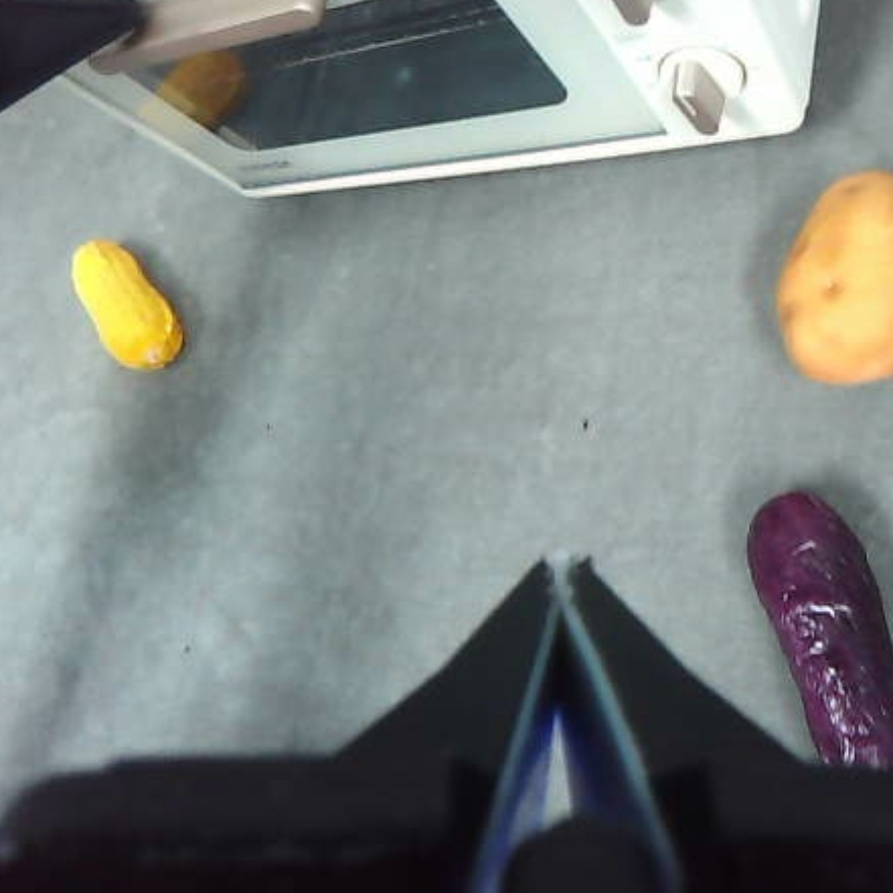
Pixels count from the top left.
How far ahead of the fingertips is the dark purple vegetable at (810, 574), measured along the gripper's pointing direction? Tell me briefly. Approx. 18.2 centimetres.
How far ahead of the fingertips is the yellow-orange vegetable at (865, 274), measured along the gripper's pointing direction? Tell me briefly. Approx. 23.5 centimetres.
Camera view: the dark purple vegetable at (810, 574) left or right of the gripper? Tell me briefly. That's right.
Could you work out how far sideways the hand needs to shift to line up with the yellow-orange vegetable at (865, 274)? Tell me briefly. Just about 11.6 centimetres right.
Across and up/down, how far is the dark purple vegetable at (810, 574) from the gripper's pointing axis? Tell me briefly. Move the gripper 9.2 centimetres right and 11.2 centimetres down.
